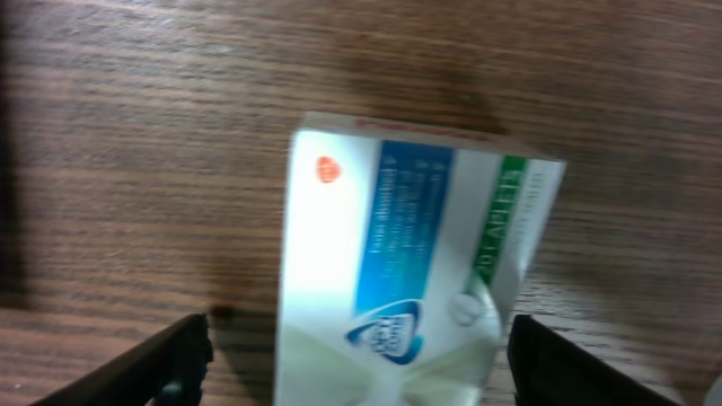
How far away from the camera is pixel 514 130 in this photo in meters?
0.089

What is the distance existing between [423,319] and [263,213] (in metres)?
0.046

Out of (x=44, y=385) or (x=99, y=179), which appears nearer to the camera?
(x=99, y=179)

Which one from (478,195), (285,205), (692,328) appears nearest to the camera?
(478,195)

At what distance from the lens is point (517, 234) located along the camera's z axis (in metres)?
0.073

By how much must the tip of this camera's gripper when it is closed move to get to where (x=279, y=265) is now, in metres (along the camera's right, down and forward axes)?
(-0.021, -0.017, 0.002)

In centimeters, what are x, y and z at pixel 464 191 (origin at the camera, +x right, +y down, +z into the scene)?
(1.9, -0.2, 6.9)

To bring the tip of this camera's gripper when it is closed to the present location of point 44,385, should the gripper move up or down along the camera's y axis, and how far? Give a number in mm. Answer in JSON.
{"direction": "down", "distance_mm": 19}

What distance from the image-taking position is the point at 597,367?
0.065m

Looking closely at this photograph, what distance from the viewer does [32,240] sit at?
0.089m

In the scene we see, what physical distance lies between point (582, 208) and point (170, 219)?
10.8 cm

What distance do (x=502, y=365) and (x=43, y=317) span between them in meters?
0.135

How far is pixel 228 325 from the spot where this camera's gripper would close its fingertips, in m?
0.038

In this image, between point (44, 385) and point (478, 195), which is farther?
point (44, 385)

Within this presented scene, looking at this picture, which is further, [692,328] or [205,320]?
[692,328]

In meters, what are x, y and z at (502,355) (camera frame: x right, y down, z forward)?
(0.045, 0.049, 0.117)

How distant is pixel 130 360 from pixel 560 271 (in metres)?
0.108

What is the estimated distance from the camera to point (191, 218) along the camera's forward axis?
0.297 feet

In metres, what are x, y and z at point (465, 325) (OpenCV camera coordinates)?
(0.023, 0.027, 0.081)

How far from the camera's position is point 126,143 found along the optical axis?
3.26 inches

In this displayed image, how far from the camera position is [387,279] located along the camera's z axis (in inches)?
2.92

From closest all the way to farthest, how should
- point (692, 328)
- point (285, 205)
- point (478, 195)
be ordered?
point (478, 195) → point (285, 205) → point (692, 328)

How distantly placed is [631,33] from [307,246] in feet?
0.287

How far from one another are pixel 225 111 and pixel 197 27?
1.7 centimetres

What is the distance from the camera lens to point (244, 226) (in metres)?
0.093

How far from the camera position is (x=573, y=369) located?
2.63 inches

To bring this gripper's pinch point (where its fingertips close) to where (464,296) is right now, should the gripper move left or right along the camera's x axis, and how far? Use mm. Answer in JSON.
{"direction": "right", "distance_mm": 23}
